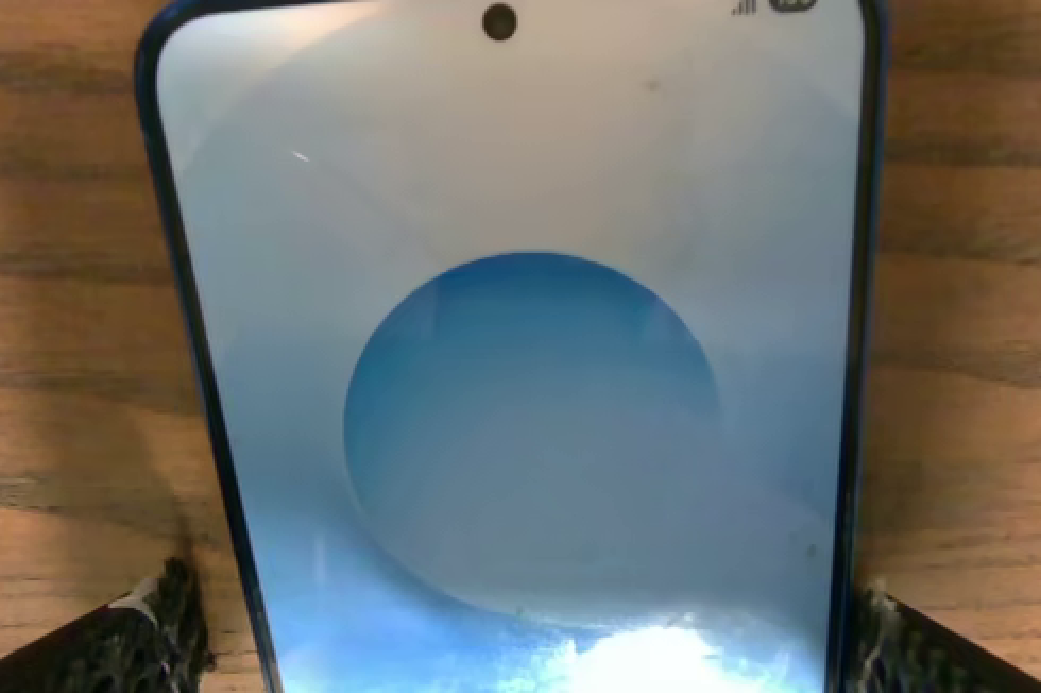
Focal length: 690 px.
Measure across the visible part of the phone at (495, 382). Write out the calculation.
Physical size ≈ 8.1 cm
Edge pixels: (200, 382), (859, 382)
Size in pixels = 859 - 200 = 659 px
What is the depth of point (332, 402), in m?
0.083
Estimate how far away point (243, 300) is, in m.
0.080
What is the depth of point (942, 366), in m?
0.086
